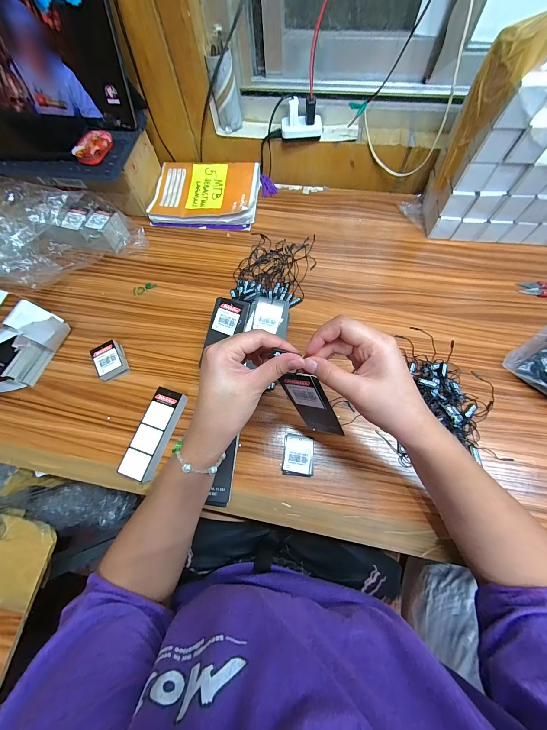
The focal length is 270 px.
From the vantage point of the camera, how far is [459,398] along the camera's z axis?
38.5 cm

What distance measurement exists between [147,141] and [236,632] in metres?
0.717

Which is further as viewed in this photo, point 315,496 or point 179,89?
point 179,89

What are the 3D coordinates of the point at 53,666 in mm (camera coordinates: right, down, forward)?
(-159, 217, 198)

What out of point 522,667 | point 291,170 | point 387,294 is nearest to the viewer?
point 522,667

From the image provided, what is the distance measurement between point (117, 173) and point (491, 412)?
681 millimetres

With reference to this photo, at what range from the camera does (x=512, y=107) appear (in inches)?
12.43

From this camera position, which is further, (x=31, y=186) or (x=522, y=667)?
(x=31, y=186)

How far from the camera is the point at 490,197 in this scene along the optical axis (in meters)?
0.417

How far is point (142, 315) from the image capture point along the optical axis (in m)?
0.472

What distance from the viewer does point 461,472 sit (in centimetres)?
22.8

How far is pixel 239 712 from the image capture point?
0.160 m

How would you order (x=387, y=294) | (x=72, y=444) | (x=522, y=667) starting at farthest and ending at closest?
1. (x=387, y=294)
2. (x=72, y=444)
3. (x=522, y=667)

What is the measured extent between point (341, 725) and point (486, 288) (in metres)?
0.550

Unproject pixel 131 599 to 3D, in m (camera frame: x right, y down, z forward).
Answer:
(-0.129, 0.213, 0.249)

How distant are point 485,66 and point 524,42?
6.9 cm

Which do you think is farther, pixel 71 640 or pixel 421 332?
pixel 421 332

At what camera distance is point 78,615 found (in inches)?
8.91

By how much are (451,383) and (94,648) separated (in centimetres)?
46.9

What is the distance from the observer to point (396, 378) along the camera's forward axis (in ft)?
0.708

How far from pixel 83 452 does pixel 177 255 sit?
36.7 centimetres

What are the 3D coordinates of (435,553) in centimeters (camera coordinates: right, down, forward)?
(19.5, 22.7, 33.0)

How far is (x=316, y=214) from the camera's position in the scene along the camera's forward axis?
0.539 m
